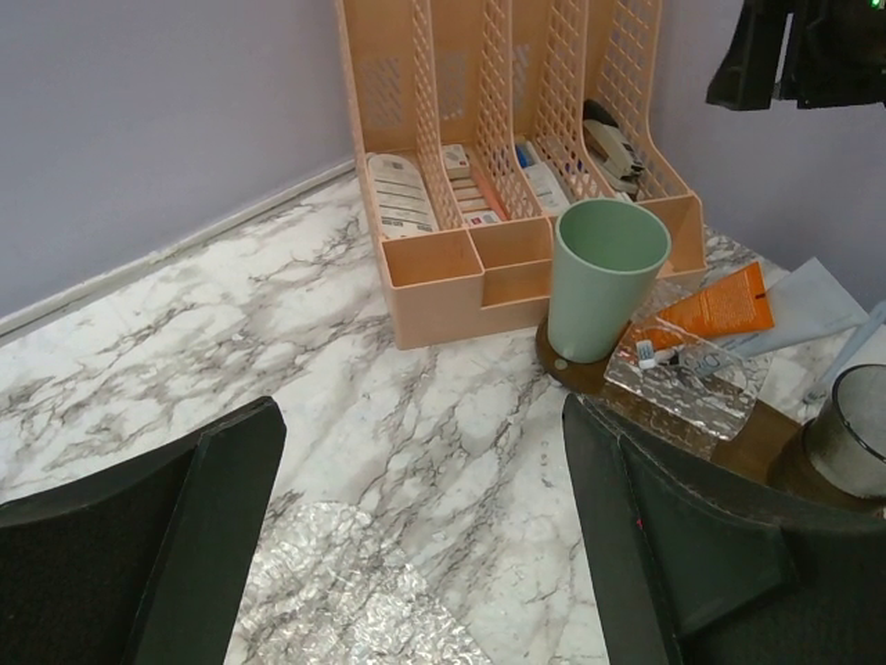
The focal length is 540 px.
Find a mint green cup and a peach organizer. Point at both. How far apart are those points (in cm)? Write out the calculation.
Mint green cup: pixel (611, 243), depth: about 45.7 cm
Peach organizer: pixel (460, 61), depth: about 64.1 cm
Difference in the image plane: about 27.8 cm
Depth difference = 64.1 - 45.7 = 18.4 cm
Straight-line distance = sqrt(difference in the image plane^2 + depth difference^2) = sqrt(27.8^2 + 18.4^2) = 33.3 cm
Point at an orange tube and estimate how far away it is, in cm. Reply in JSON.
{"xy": [734, 305], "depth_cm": 37.4}
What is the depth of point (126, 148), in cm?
54.1
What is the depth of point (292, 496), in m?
0.436
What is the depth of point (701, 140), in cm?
65.5
